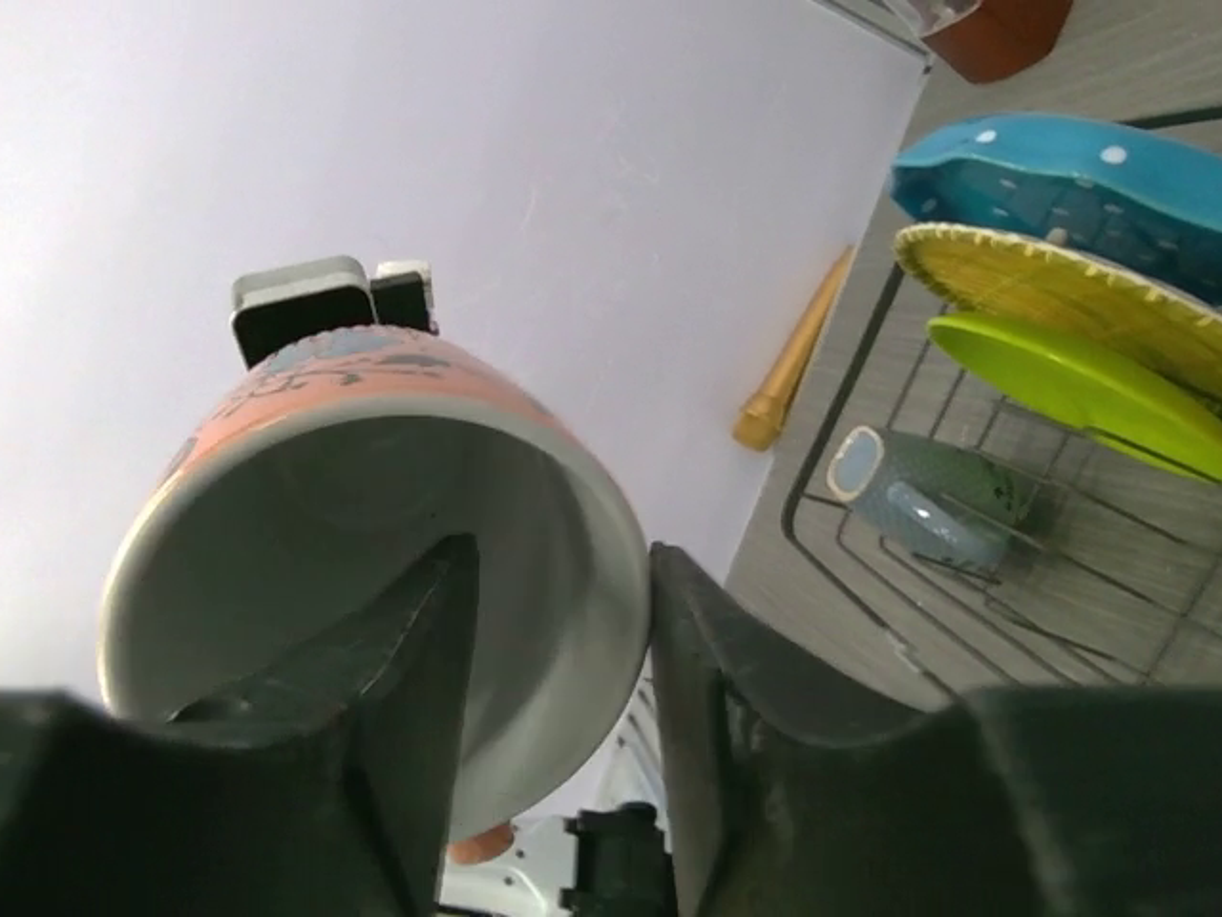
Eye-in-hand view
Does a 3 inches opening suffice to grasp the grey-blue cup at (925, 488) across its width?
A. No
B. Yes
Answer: B
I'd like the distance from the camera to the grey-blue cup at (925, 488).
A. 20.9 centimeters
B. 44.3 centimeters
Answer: B
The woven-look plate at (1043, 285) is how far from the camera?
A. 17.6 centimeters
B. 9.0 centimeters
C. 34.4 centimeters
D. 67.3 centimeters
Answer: C
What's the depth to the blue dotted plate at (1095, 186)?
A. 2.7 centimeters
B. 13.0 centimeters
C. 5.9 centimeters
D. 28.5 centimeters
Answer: D
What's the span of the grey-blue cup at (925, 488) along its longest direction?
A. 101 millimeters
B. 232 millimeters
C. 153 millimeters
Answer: A
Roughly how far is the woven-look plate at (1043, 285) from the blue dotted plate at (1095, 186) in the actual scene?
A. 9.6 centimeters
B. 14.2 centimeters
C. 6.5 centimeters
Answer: C
